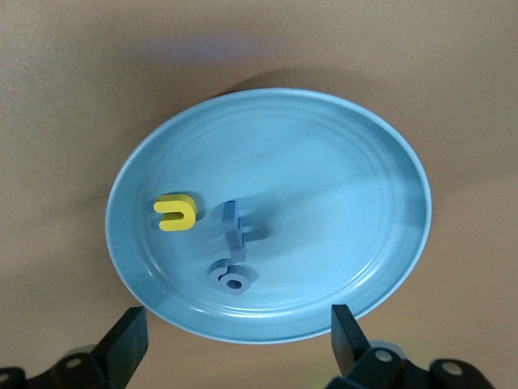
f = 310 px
<question>Suppose the image is mirrored so that its left and right trade places. Is the yellow u-shaped letter at (x=176, y=213) then on the right or left side? Answer in JSON.</question>
<answer>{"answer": "right"}</answer>
<question>At the same range, which of the yellow u-shaped letter at (x=176, y=213) or the round light blue matte plate at (x=388, y=161) would return fewer points to a depth camera? Answer in JSON.</question>
<answer>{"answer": "the yellow u-shaped letter"}</answer>
